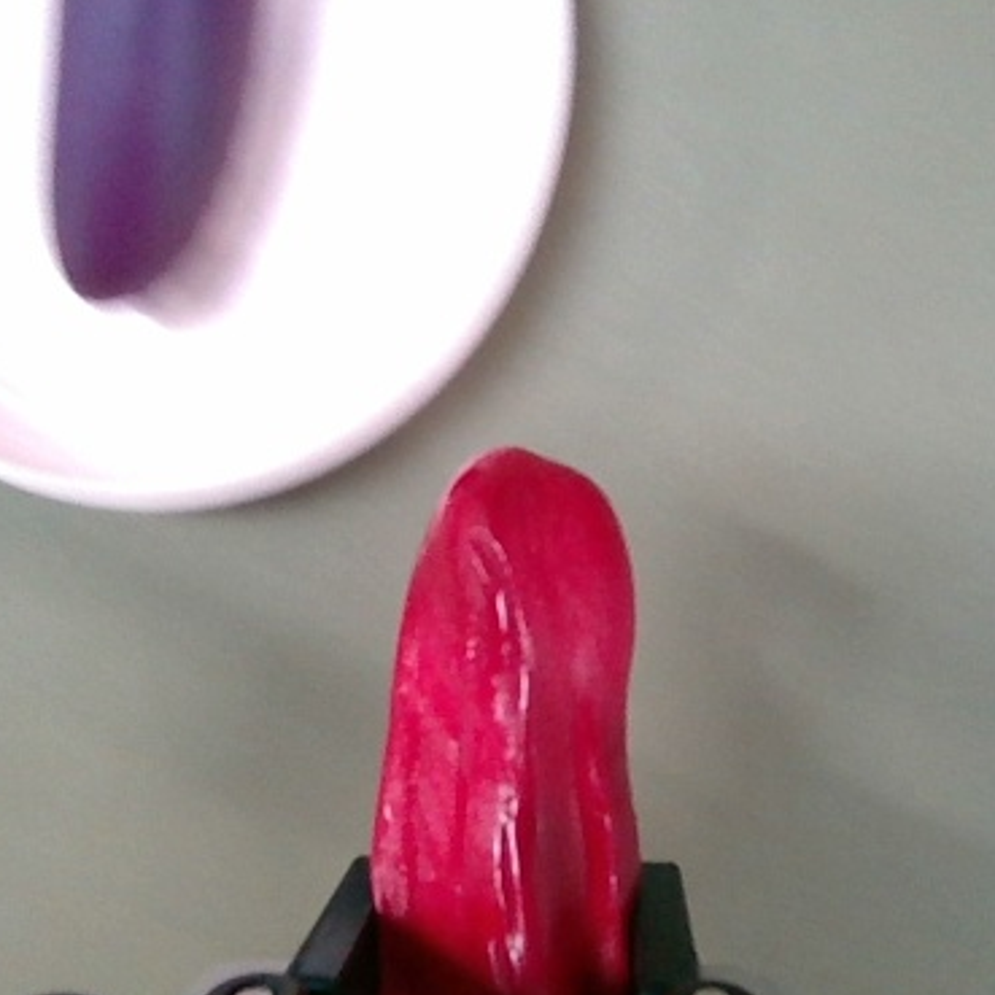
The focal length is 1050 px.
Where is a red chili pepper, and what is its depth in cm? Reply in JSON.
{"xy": [505, 848], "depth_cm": 12.6}
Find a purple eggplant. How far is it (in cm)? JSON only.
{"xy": [157, 12], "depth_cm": 19.7}
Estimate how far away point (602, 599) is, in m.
0.14
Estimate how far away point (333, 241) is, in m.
0.24
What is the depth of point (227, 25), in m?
0.20
